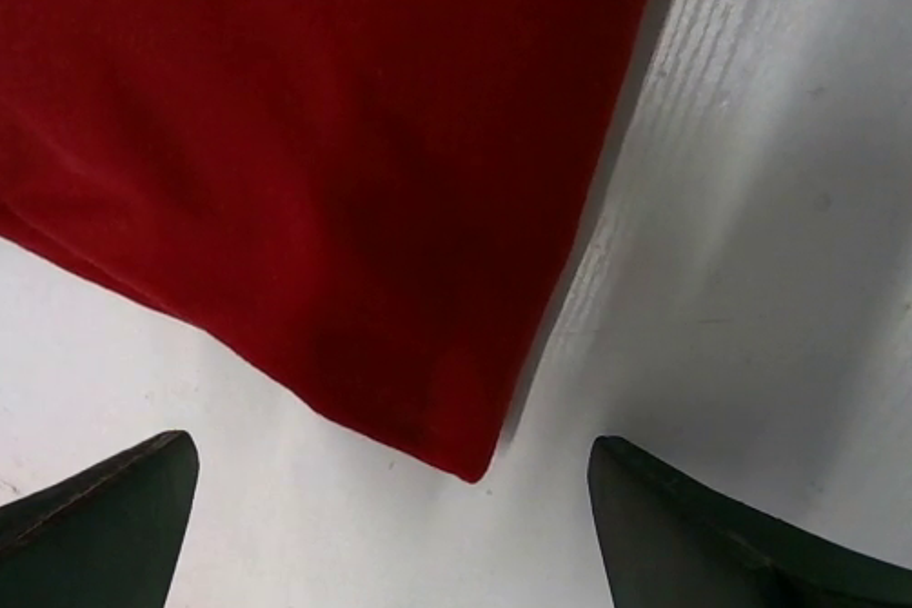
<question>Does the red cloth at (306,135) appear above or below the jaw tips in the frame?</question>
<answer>above</answer>
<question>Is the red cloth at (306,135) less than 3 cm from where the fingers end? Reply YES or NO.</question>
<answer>NO</answer>
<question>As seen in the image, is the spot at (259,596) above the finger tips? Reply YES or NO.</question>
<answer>NO</answer>
